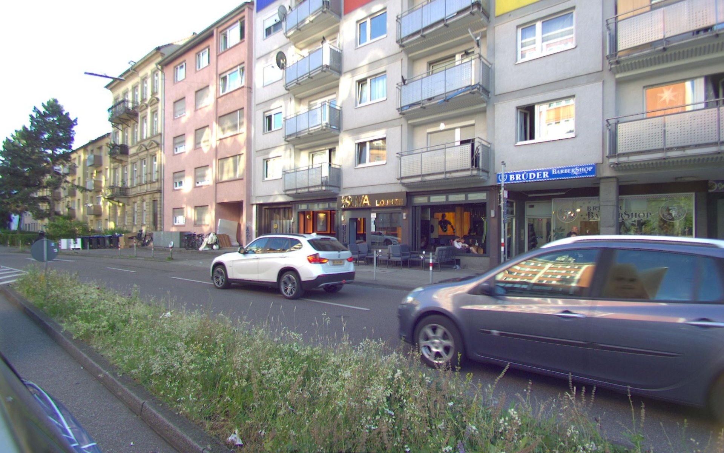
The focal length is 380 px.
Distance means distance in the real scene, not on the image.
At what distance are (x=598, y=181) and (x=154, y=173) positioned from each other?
110 feet

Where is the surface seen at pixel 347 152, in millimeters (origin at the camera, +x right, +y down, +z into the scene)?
(-460, -3418, 18300)

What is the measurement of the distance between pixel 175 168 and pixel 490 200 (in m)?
26.4

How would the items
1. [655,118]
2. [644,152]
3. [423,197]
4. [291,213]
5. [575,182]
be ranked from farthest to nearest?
[291,213], [423,197], [575,182], [644,152], [655,118]

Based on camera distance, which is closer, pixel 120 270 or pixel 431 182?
pixel 431 182

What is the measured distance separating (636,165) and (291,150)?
51.5 ft

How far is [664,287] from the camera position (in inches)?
131

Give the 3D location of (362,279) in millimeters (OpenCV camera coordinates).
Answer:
(137, 1192, 8554)

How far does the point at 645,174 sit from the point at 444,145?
22.5ft

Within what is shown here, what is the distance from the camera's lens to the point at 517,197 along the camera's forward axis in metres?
15.4

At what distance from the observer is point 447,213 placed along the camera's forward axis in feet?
72.2

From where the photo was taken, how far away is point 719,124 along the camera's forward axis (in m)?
9.23

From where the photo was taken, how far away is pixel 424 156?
14568mm

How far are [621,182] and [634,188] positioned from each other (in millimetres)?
1259

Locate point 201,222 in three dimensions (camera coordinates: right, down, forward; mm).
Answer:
(-11584, -193, 28234)

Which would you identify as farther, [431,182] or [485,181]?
[431,182]

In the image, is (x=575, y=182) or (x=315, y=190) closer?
(x=575, y=182)

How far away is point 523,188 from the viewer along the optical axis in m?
14.8

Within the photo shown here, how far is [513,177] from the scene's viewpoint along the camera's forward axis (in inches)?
518

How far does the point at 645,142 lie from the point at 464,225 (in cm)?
1130

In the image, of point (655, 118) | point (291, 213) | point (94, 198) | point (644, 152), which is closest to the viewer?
point (655, 118)

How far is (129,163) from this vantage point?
37.3 meters

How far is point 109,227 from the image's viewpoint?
4094 cm
